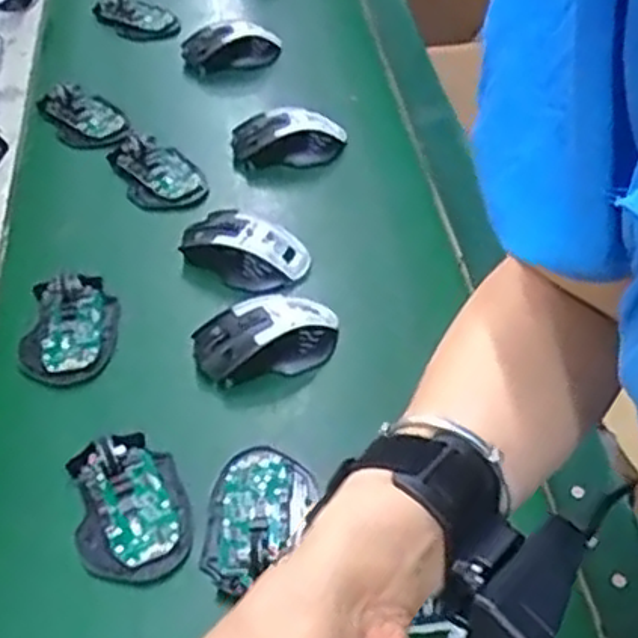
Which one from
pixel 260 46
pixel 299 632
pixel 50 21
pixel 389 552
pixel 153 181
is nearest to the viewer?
pixel 299 632

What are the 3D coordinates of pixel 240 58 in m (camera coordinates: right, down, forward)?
(-0.090, -0.300, 1.031)

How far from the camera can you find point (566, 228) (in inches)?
11.90

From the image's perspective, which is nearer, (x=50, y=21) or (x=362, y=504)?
(x=362, y=504)

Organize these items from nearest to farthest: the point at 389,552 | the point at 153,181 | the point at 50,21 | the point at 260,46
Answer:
the point at 389,552, the point at 153,181, the point at 260,46, the point at 50,21

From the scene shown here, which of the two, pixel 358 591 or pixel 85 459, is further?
pixel 85 459

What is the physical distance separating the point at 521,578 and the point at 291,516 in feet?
0.920

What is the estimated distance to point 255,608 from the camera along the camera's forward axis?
0.955ft

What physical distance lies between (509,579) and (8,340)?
20.87 inches

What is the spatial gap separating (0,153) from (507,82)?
2.367 ft

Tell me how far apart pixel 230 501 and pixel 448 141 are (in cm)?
48.0

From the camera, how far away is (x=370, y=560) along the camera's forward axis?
309 millimetres

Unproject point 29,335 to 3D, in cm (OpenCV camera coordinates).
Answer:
(-23.1, 1.3, 72.2)

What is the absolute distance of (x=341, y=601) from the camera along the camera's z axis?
29.4 cm

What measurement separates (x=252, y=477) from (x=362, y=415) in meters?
0.246

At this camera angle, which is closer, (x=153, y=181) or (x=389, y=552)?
(x=389, y=552)

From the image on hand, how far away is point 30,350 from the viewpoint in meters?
0.709

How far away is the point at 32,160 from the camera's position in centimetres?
90.9

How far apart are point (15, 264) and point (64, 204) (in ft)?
0.283

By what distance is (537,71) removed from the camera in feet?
0.952

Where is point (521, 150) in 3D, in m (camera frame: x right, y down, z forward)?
(0.070, -0.058, 0.304)

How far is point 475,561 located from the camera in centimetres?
33.4

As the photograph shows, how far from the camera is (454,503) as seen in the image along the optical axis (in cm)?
32.8
